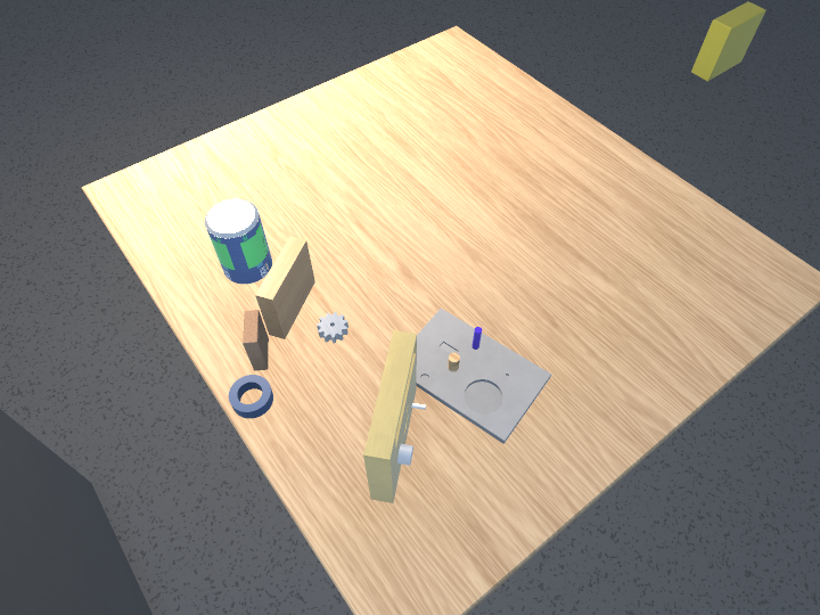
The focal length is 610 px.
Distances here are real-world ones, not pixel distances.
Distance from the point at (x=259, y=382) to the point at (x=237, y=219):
22.6 centimetres
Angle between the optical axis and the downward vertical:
35°
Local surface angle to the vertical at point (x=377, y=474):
0°
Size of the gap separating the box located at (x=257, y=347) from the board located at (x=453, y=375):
16.5 centimetres
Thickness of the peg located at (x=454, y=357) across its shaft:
1.5 centimetres
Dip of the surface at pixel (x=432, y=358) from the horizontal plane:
0°
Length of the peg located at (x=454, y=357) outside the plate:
2.6 centimetres
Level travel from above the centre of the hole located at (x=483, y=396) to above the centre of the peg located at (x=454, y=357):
5.7 centimetres
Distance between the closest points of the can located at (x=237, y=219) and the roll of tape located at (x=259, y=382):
16.4 centimetres
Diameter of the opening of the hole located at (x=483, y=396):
5.0 centimetres
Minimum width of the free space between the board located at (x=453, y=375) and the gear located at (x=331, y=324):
8.1 centimetres
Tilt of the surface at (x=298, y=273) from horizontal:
90°
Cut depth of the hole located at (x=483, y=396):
0.6 centimetres
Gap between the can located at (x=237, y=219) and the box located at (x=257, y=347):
9.8 centimetres
